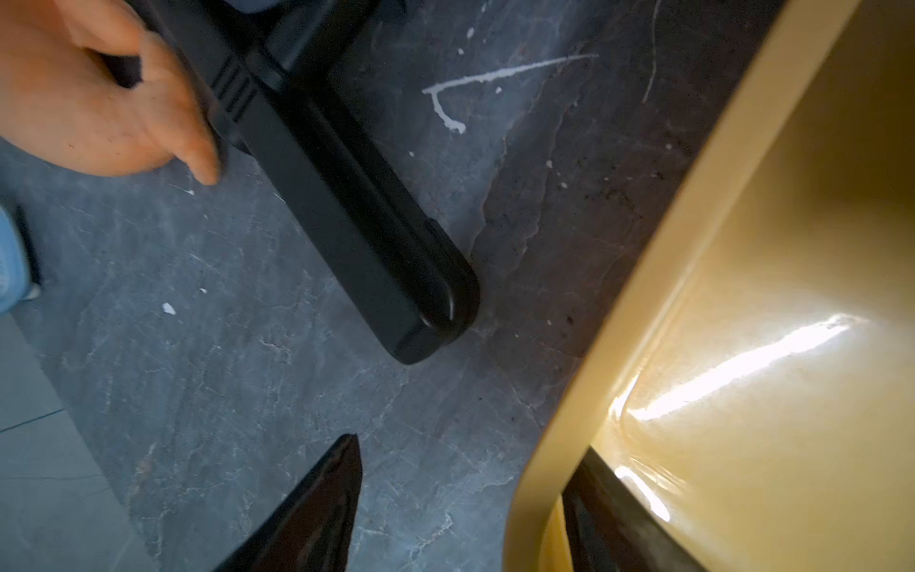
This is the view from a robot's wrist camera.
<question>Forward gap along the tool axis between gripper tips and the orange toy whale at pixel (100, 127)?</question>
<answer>In the pointing direction, the distance still to close between the jaws and the orange toy whale at pixel (100, 127) is 9.9 cm.</answer>
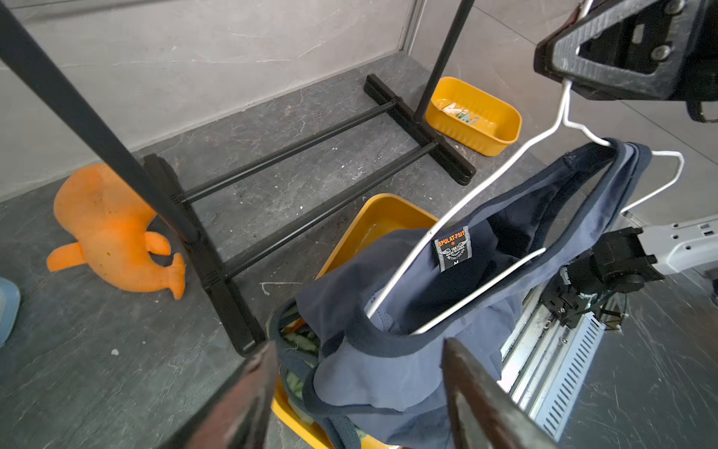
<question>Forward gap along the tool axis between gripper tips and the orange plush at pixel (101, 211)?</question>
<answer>In the pointing direction, the distance still to close between the jaws and the orange plush at pixel (101, 211) is 25.6 cm.</answer>
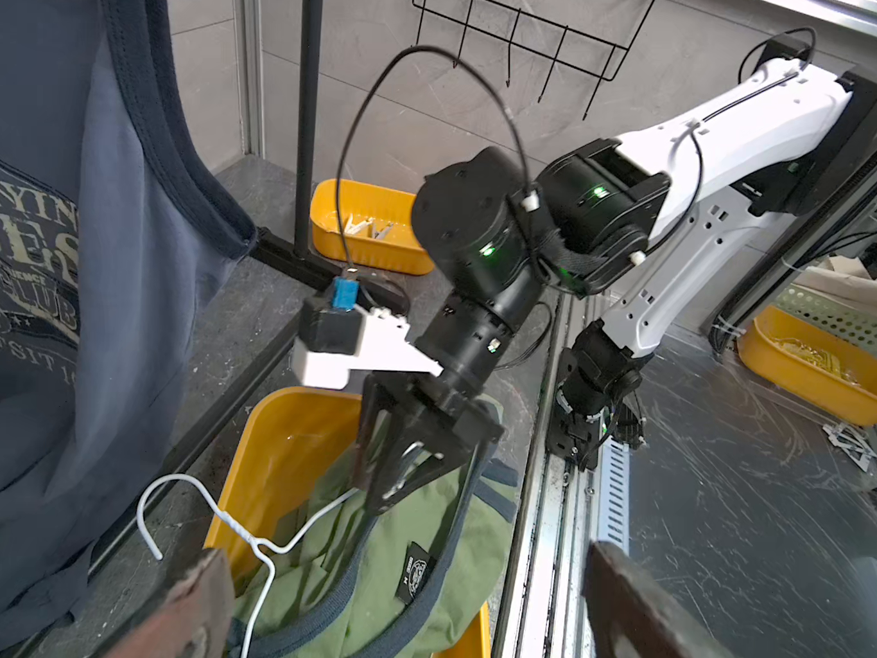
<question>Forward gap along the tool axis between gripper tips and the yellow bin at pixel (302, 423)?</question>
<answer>In the pointing direction, the distance still to close between the jaws and the yellow bin at pixel (302, 423) is 34.7 cm.</answer>
